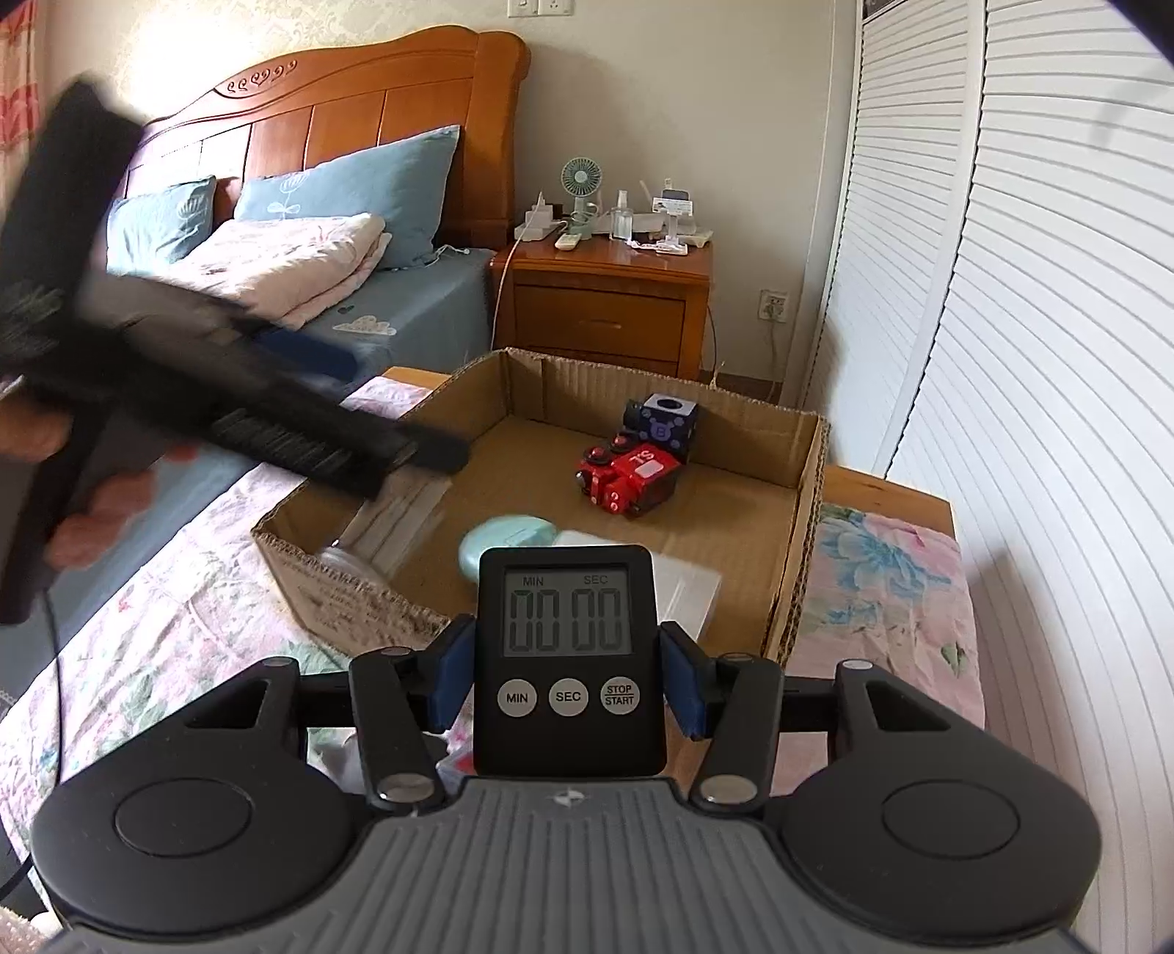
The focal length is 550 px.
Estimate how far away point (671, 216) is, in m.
1.139
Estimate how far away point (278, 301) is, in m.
0.832
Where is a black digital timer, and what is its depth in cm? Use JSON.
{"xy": [566, 657], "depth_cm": 11.7}
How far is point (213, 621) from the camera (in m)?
0.292
